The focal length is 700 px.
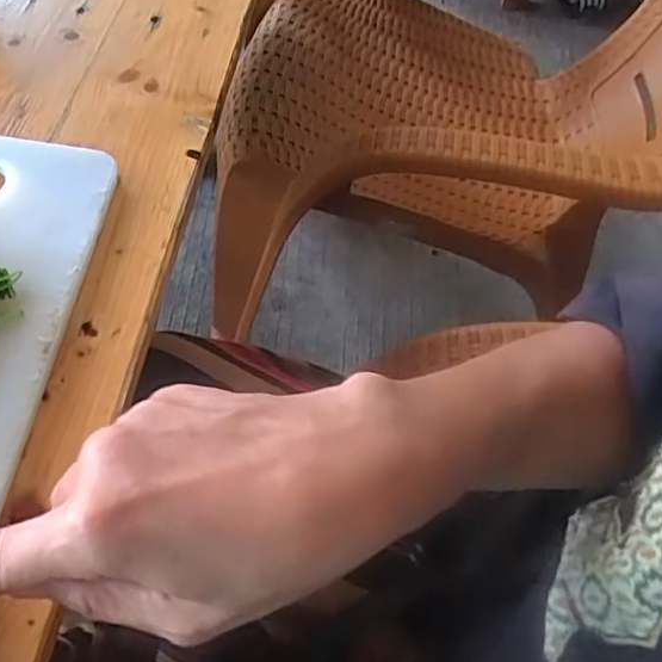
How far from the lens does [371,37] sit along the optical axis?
0.980 metres

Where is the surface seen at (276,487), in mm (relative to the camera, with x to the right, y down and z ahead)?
(-16, 43, 205)

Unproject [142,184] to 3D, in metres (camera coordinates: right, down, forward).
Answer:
(-0.108, -0.084, 0.383)

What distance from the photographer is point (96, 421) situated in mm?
306

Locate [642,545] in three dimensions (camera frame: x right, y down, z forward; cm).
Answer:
(10.2, 6.9, 26.4)

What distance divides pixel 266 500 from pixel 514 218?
2.432ft

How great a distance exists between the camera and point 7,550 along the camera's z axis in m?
0.209

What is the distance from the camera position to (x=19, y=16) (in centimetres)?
43.9

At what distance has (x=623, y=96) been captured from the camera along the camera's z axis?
919 mm

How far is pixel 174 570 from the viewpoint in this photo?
19.9cm

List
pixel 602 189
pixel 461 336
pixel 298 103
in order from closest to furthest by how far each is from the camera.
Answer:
pixel 461 336, pixel 602 189, pixel 298 103

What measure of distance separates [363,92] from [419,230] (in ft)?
0.845

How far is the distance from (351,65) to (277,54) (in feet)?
0.380

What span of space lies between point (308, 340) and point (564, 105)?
49.0cm

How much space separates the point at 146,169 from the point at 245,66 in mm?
535

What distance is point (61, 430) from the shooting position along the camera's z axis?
0.299 meters

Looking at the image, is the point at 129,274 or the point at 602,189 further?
the point at 602,189

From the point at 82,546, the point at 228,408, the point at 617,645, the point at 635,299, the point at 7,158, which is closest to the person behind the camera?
the point at 82,546

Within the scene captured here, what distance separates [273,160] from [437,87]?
0.357 metres

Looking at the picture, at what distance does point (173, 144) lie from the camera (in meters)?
0.403

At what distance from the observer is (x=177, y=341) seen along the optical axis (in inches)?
20.03

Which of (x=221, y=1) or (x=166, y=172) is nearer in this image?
(x=166, y=172)
